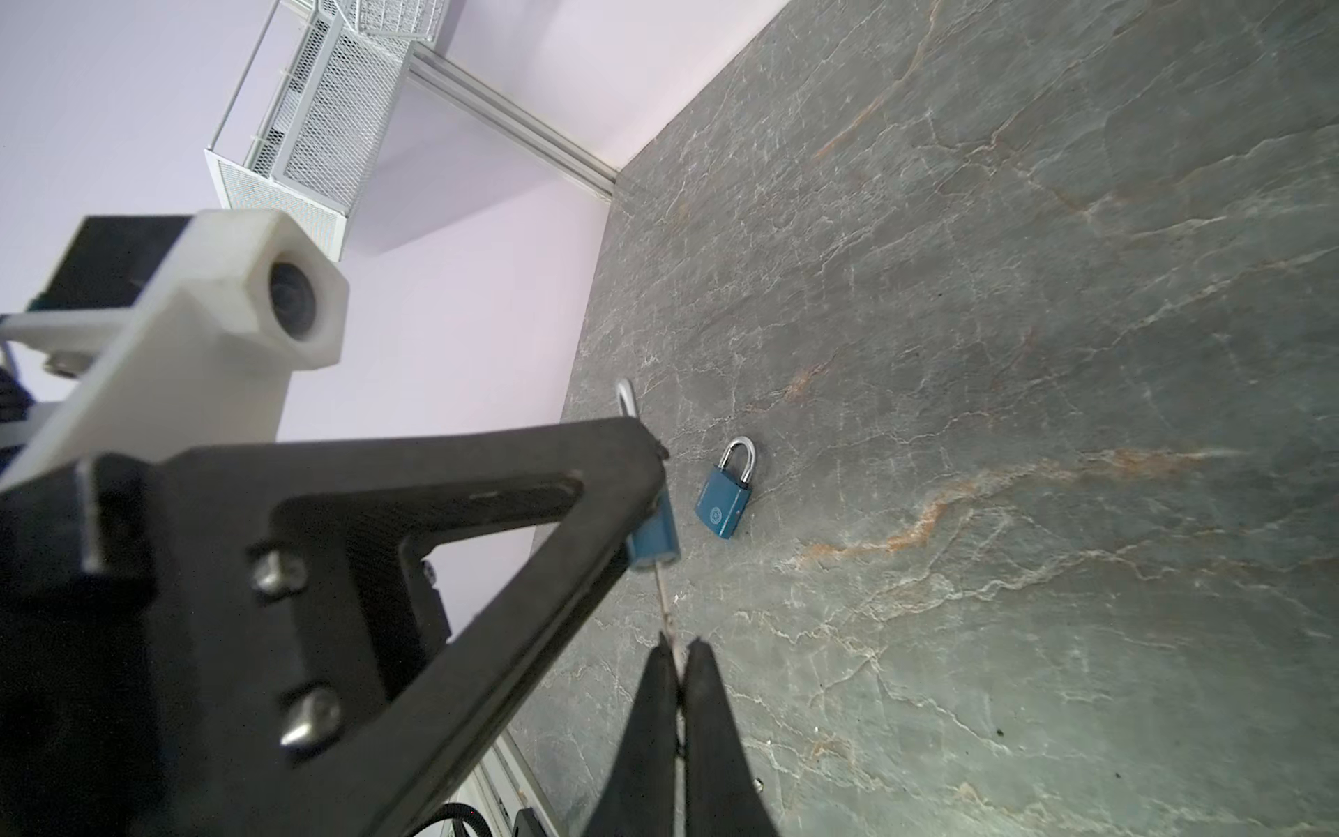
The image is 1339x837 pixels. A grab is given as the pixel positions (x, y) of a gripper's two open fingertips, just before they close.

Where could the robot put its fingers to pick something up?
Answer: [[704, 469], [764, 513]]

